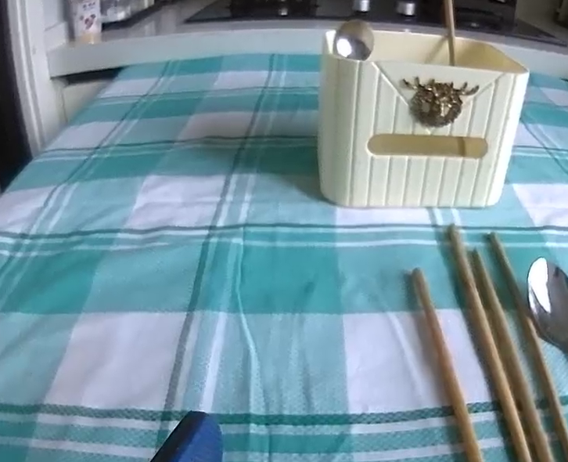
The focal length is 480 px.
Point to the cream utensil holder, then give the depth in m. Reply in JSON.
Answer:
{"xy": [421, 135], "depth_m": 0.363}

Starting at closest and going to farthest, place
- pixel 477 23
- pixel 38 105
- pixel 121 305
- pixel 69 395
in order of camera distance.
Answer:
pixel 69 395 → pixel 121 305 → pixel 38 105 → pixel 477 23

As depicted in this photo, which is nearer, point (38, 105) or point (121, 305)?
point (121, 305)

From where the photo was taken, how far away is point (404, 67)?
33.0 cm

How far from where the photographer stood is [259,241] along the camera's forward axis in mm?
365

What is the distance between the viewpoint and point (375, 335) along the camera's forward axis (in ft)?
0.922

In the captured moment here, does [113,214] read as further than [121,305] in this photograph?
Yes

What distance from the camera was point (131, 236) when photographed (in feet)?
1.247

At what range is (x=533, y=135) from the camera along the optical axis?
54.6 cm

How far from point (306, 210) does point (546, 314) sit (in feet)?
0.681

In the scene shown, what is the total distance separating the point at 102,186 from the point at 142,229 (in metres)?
0.101

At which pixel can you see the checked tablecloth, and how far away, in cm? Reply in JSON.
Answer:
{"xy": [264, 315], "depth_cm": 30.0}

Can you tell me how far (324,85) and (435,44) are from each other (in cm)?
14.9

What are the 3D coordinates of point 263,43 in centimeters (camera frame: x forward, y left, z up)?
(77.8, 4.7, 31.5)

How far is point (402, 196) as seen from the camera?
0.392 m

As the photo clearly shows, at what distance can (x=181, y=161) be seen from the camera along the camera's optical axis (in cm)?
48.4

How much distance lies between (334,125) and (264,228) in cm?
9.6

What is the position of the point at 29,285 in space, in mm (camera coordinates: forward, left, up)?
(336, 200, -35)

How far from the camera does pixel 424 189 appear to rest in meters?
0.388
